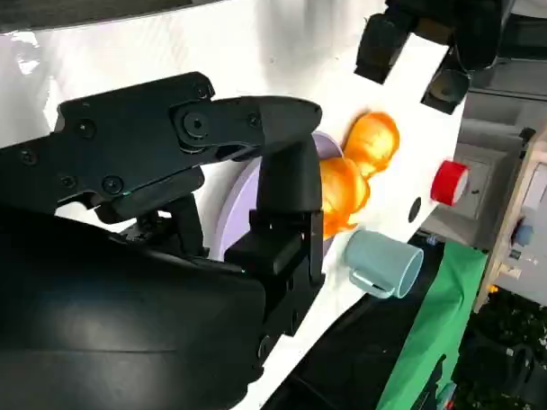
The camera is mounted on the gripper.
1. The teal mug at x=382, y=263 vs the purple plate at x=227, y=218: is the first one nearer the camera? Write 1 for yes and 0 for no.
0
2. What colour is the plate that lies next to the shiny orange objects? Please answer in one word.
Purple
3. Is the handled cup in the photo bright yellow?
No, it is not.
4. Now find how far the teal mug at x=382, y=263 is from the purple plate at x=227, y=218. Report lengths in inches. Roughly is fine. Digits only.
12
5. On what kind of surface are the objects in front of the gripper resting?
They are resting on a white, slightly shiny tabletop.
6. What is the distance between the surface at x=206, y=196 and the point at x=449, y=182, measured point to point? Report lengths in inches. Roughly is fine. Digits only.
24
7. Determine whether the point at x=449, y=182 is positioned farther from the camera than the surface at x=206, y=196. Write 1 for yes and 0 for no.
1
